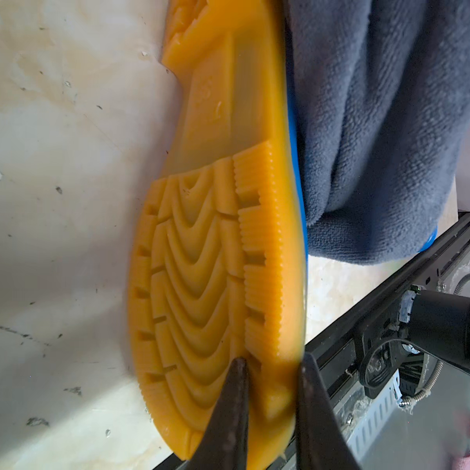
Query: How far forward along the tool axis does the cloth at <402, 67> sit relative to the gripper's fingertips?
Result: 0.9 in
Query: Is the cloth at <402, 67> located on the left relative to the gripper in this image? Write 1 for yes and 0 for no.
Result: 0
